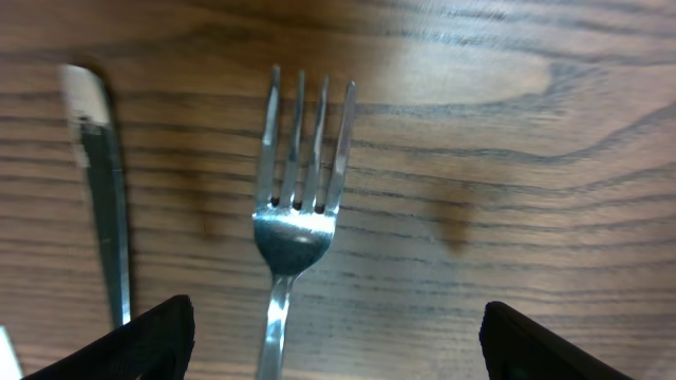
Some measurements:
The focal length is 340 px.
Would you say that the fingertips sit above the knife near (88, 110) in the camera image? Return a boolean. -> false
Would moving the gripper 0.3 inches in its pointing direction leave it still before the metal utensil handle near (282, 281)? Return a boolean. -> true
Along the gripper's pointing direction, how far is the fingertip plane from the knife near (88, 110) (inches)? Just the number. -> 0.8
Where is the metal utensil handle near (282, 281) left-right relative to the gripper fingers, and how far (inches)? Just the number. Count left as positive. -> 0.7
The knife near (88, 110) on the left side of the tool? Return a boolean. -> true
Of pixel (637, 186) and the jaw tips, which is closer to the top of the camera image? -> pixel (637, 186)
